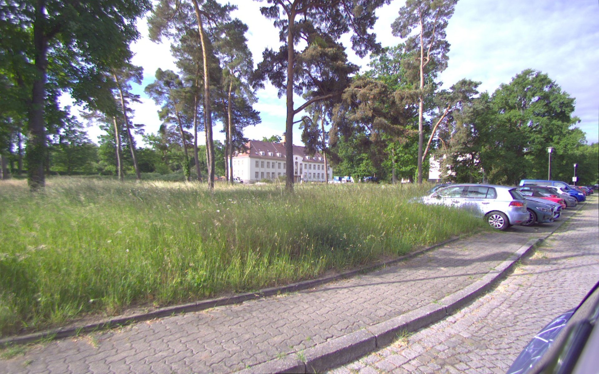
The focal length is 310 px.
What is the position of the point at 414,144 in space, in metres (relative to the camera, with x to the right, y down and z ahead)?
(22.31, -7.15, 58.26)

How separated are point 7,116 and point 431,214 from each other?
19.0 metres

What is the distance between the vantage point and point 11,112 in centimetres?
1503

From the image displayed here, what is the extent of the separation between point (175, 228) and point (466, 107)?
193 ft

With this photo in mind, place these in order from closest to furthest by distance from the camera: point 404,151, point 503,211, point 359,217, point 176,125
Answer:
point 359,217, point 503,211, point 176,125, point 404,151

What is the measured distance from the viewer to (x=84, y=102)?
16.7 m

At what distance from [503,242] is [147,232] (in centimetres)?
765

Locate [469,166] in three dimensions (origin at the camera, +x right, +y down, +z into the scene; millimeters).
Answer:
(40760, -3817, 72655)

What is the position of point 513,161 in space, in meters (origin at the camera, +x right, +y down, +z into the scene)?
(44.16, -4.35, 62.85)

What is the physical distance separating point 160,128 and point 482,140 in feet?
221

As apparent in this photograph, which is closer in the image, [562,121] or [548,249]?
[548,249]

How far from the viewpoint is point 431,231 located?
692 centimetres

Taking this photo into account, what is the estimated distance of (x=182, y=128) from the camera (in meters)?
52.8

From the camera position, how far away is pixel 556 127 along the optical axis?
213ft

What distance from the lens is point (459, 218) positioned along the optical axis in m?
8.23

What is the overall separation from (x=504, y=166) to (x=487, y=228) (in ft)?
248

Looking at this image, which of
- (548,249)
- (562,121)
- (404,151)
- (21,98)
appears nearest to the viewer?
(548,249)

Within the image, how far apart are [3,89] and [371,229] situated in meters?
16.1

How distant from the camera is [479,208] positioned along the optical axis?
1017 centimetres

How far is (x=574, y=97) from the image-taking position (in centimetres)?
6317

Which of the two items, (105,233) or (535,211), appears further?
(535,211)

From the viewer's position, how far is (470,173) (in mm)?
73513

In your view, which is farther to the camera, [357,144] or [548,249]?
[357,144]
